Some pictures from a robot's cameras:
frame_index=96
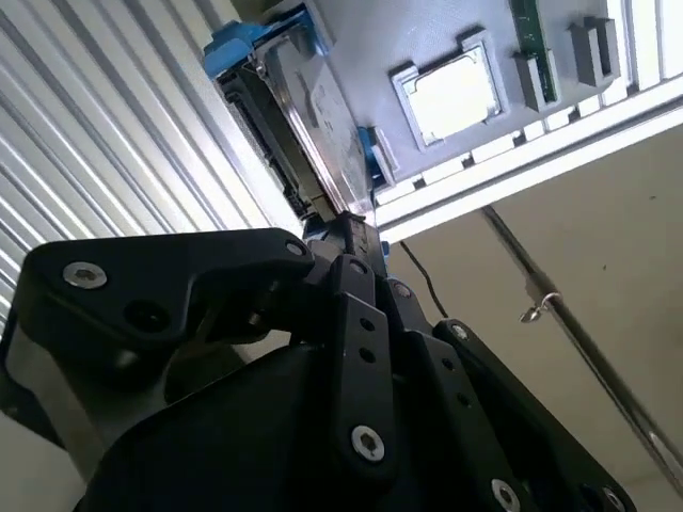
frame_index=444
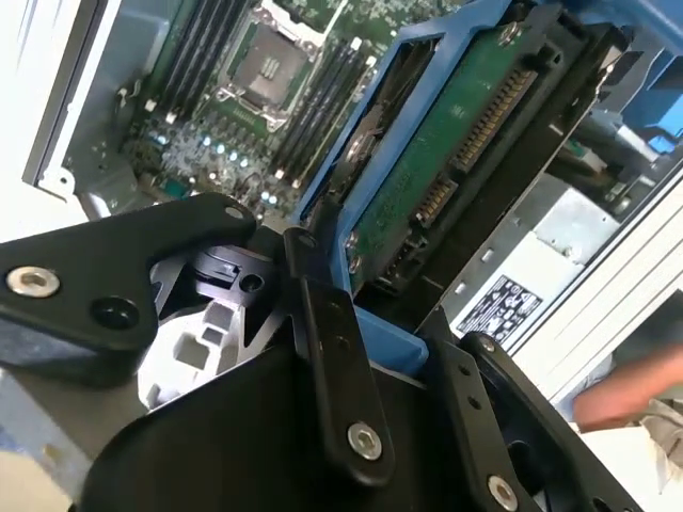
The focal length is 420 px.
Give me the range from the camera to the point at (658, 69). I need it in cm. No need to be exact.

35 cm

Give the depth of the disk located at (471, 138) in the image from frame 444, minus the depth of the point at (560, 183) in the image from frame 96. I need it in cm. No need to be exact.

-102 cm

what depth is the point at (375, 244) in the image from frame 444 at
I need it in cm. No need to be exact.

13 cm

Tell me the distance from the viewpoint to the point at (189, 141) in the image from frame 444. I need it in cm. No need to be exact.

44 cm

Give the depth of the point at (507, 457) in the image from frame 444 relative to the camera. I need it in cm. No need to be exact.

8 cm

